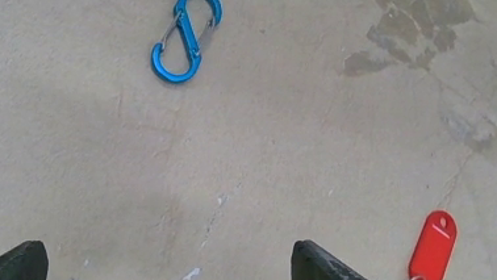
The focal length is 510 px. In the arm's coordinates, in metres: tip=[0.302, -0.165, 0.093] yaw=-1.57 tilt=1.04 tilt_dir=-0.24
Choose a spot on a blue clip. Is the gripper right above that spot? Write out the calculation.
Blue clip: at (187, 34)
Going straight down, the gripper lands at: (106, 253)
Error right in the image ≈ 0.033 m
Error up in the image ≈ 0.101 m
Image right, in the arm's axes = (cos(yaw), sin(yaw)) = (cos(-1.57), sin(-1.57)) = (0.001, -1.000)
Image up, in the arm's axes = (-sin(yaw), cos(yaw)) = (1.000, 0.001)
Move = error right * image right + error up * image up = 0.033 * (0.001, -1.000) + 0.101 * (1.000, 0.001) = (0.101, -0.033) m
New position = tip + move = (0.302, -0.165) + (0.101, -0.033) = (0.403, -0.198) m
Distance to move = sqrt(0.101^2 + (-0.033)^2) = 0.106 m
Lined up (within 0.02 m)? 0.106 >= 0.02, so no
